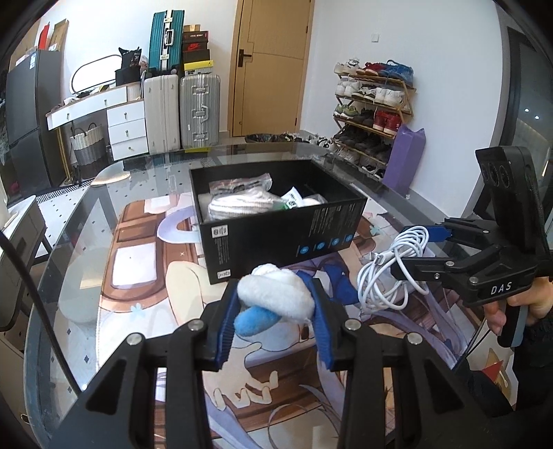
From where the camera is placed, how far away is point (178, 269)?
207mm

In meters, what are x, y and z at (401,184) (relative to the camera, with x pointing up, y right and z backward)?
(0.331, 0.925, -1.331)

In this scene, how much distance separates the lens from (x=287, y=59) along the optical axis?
1881mm

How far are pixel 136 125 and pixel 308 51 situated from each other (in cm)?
209.3

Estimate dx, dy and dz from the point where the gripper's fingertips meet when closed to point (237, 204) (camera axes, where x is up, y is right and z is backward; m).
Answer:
(0.055, -0.030, -0.038)

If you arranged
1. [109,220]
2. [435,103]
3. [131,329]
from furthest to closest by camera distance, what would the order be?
[435,103] → [109,220] → [131,329]

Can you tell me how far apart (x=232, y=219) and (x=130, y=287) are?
0.445ft

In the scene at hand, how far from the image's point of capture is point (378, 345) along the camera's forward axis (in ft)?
0.21

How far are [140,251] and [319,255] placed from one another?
215 mm

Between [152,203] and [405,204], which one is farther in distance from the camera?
[405,204]

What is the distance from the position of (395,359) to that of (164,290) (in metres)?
0.20

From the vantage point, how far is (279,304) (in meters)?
0.09

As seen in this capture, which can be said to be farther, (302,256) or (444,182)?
(444,182)

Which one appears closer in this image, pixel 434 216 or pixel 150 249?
pixel 150 249

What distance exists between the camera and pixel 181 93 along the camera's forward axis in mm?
1361

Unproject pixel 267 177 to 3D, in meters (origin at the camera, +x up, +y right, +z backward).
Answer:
(0.066, -0.009, -0.264)

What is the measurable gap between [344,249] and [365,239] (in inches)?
1.89

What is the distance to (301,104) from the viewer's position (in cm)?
234.7

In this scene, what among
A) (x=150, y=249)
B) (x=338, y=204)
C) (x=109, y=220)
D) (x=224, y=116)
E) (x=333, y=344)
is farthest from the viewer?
(x=224, y=116)

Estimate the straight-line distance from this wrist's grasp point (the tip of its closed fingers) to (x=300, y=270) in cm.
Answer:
9.9

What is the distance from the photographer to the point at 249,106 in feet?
6.95

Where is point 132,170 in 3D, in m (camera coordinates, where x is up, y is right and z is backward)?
(0.145, -0.349, -0.420)

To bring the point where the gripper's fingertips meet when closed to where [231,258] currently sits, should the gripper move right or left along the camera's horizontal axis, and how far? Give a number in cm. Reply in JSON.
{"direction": "left", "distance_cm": 3.8}

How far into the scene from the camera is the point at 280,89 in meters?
2.11

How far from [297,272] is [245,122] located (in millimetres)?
2411

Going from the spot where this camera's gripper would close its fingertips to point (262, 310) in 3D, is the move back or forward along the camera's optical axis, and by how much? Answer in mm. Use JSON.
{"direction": "back", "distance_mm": 32}

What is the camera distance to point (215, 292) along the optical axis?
192 millimetres
